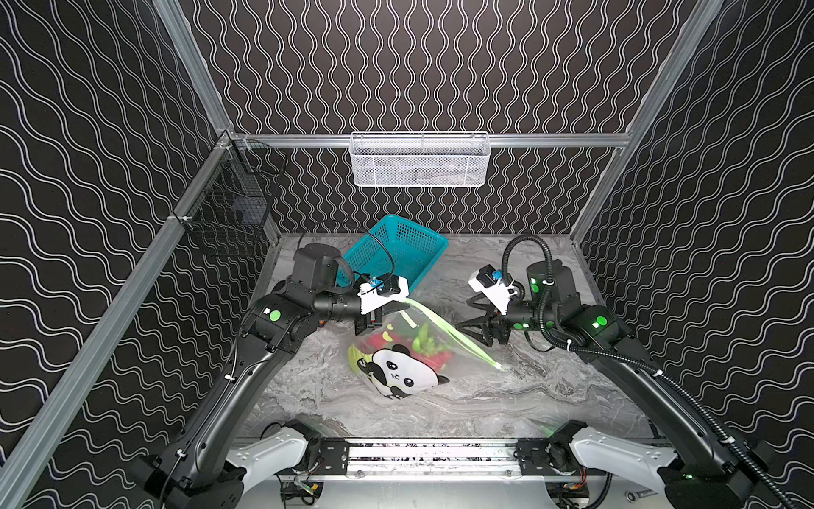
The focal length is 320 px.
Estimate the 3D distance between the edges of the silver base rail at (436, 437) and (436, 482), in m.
0.09
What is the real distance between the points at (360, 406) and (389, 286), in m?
0.50
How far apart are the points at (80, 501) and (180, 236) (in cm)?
49.5
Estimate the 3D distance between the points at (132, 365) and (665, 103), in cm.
139.7
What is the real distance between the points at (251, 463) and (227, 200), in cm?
76.0
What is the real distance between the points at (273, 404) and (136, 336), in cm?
36.0
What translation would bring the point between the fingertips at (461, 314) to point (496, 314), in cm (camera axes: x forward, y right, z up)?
-8.6, 5.1, 1.2
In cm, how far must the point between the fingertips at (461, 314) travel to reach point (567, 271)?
23.9
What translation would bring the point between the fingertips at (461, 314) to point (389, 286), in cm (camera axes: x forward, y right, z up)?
-19.3, -14.1, 7.0
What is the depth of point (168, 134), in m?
0.72
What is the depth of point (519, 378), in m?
0.89
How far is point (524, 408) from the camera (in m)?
0.84
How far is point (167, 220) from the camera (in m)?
0.71
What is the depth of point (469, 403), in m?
0.84
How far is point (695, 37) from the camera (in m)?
0.74
